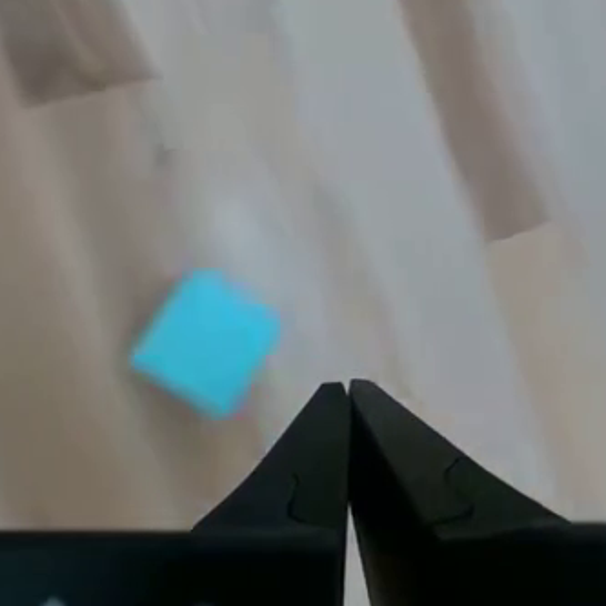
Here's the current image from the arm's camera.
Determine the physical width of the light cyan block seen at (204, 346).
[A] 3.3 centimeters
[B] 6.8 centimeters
[A] 3.3 centimeters
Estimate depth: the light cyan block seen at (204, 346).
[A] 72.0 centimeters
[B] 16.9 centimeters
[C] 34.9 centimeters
[B] 16.9 centimeters
